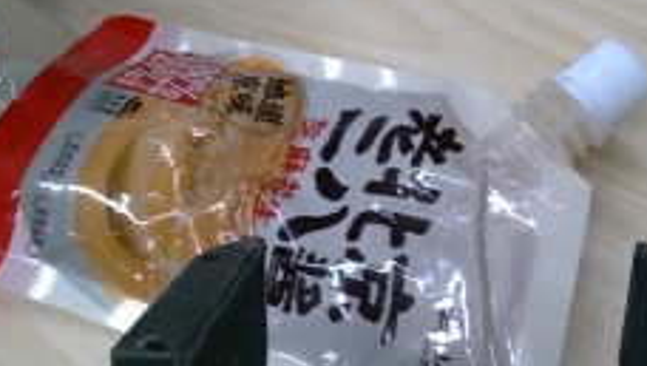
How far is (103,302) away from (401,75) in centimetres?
9.9

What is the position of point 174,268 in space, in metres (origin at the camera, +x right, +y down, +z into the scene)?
(-0.035, 0.021, 0.151)

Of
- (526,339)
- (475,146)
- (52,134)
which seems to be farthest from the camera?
(52,134)

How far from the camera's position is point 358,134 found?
0.518ft

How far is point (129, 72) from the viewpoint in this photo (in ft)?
0.619

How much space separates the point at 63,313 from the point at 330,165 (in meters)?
0.082

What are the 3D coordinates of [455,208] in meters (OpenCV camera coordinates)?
(0.030, 0.006, 0.136)

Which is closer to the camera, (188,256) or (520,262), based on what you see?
(520,262)

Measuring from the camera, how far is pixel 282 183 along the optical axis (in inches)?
6.10

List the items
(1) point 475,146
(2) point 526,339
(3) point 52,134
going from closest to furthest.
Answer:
(2) point 526,339 → (1) point 475,146 → (3) point 52,134

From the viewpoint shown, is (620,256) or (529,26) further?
(529,26)

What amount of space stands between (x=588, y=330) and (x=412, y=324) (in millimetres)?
40

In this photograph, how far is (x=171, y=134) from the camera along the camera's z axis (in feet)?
0.550

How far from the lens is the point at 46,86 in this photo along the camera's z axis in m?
0.191

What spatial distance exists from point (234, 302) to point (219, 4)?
160mm

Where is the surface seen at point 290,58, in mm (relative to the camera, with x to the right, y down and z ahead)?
(-9, -37, 188)

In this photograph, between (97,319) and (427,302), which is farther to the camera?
(97,319)

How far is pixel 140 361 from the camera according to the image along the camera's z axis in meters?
0.065

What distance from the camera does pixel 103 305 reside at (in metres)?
0.160

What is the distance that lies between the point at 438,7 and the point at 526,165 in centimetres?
7.5

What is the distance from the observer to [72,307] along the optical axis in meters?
0.164

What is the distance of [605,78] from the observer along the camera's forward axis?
0.138m

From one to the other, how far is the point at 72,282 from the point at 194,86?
0.202ft
